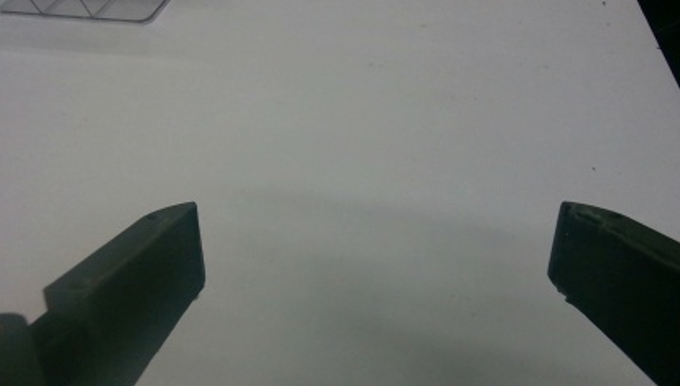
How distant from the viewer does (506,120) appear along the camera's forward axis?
18.6 cm

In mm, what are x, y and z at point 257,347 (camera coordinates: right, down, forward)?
(-30, 56, 130)

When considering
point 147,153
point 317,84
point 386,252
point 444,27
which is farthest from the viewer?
point 444,27

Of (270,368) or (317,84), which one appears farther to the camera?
(317,84)

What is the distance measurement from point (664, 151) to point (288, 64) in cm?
20.4

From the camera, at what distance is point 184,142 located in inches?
7.40

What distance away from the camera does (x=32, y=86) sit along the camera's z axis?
220 millimetres

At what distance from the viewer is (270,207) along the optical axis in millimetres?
163

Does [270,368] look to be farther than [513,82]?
No

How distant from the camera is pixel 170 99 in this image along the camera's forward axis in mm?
208

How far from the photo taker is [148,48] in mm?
237

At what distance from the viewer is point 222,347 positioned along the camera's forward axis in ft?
0.428

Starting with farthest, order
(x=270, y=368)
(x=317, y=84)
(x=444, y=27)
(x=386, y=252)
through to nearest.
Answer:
1. (x=444, y=27)
2. (x=317, y=84)
3. (x=386, y=252)
4. (x=270, y=368)

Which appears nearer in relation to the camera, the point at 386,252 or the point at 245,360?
the point at 245,360

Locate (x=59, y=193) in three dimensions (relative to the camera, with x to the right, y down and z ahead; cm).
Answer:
(-13.6, 0.0, 17.3)

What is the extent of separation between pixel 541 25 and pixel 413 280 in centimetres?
19.9

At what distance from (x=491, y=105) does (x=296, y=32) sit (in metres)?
0.136

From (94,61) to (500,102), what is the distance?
0.253m

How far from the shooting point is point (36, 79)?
0.224 meters

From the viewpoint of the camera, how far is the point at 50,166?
0.183m

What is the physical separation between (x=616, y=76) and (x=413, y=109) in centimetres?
12.0

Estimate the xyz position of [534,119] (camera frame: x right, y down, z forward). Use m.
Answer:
(0.102, -0.039, 0.186)
